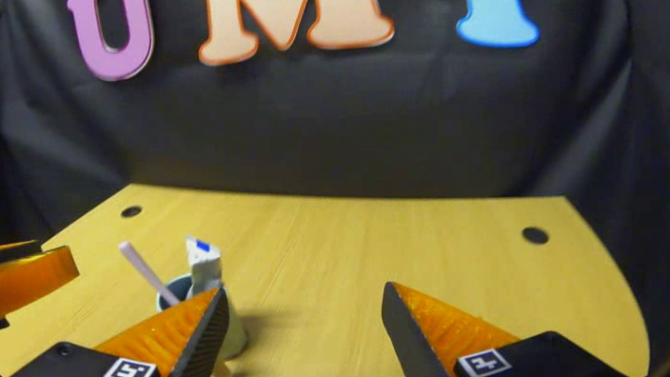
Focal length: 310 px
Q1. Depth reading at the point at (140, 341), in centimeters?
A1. around 8.2 cm

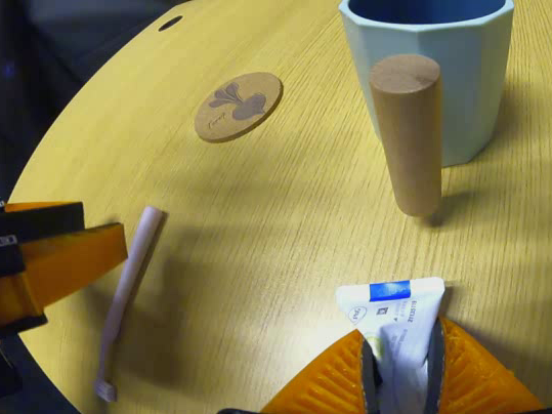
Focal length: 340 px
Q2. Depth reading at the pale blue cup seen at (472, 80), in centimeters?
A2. around 11.3 cm

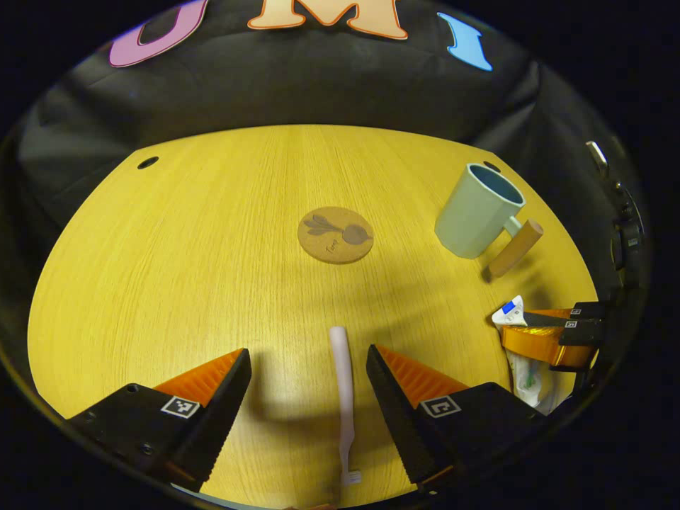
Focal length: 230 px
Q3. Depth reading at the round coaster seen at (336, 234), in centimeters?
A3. around 23.4 cm

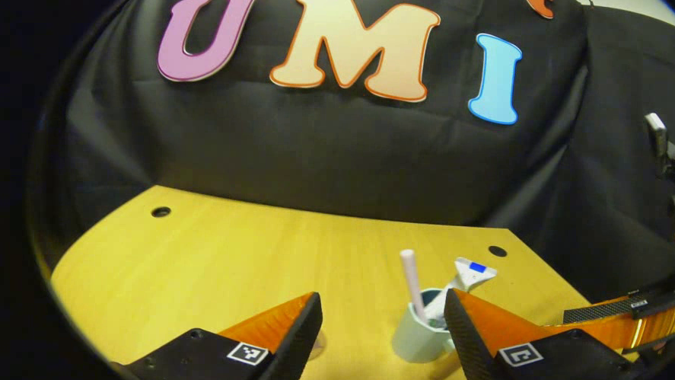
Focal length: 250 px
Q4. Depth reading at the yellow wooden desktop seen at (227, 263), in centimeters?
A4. around 36.4 cm

